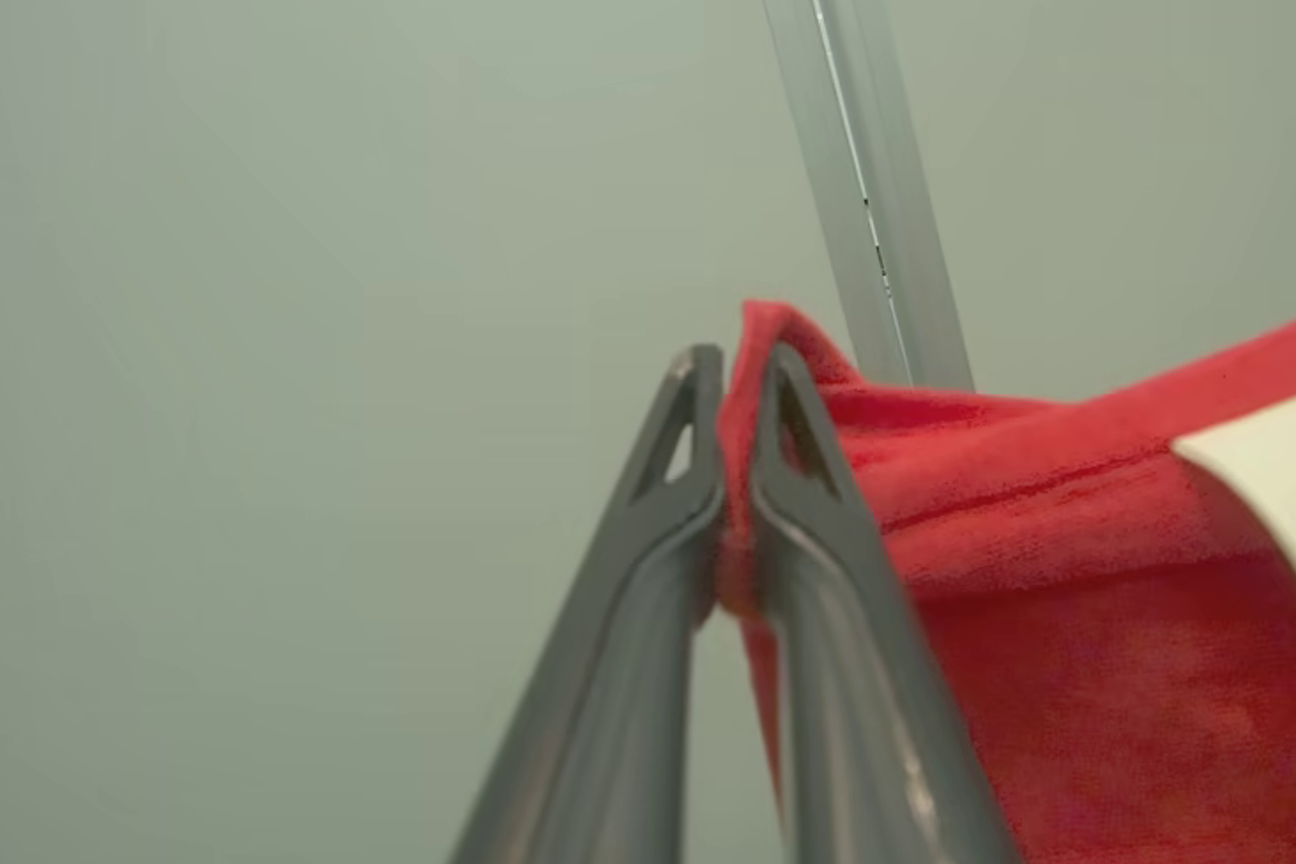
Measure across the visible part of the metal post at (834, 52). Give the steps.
Real span ≈ 6.6 cm
Opposite edges: (779, 65), (891, 39)
Apparent span = √((891 − 779)² + (65 − 39)²) = 115 px
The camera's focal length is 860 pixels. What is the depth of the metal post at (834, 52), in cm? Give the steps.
Distance = focal length × real span / apparent span = 860 × 6.6 / 115 = 49.4 cm
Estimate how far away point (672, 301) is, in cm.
49.2
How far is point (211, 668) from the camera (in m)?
0.475
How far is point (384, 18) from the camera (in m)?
0.459
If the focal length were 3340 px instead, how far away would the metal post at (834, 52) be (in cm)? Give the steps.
Distance = focal length × real span / apparent span = 3340 × 6.6 / 115 = 191.7 cm
